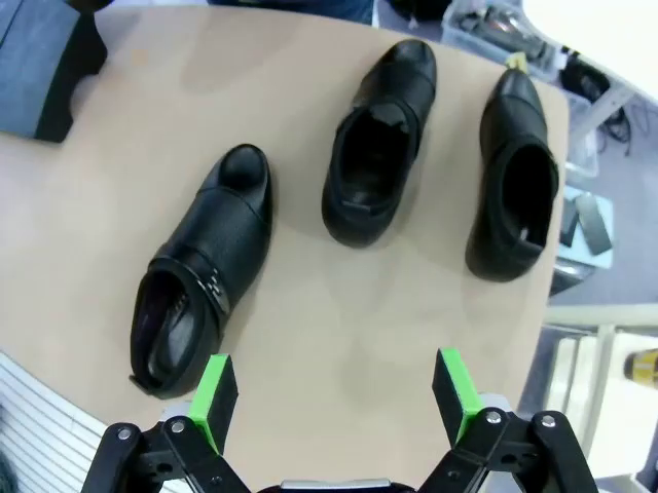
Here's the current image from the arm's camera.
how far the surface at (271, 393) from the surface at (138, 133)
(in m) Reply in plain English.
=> Between the surface at (271, 393) and the surface at (138, 133), the distance is 0.363 m.
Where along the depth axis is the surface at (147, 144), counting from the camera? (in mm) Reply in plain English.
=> The distance from the camera to the surface at (147, 144) is 426 mm.
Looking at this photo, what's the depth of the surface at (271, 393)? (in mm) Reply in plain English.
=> The range from the camera to the surface at (271, 393) is 373 mm.
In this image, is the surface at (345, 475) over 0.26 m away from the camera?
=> Yes
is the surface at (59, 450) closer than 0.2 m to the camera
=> No
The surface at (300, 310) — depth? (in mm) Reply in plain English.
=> The range from the camera to the surface at (300, 310) is 386 mm.
